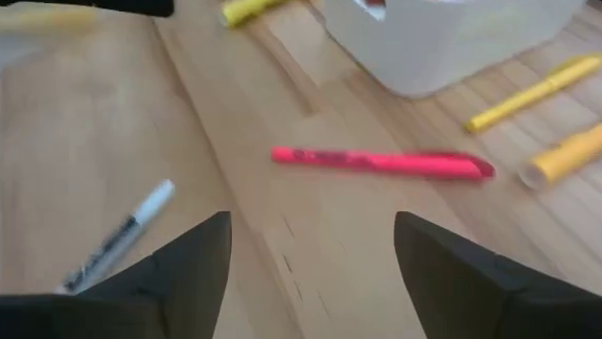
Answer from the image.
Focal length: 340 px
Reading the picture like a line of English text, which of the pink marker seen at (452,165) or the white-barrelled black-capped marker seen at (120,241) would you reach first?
the white-barrelled black-capped marker

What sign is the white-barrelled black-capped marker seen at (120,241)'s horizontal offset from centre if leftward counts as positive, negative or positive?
positive

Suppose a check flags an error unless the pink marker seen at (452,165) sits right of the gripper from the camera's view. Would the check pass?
yes

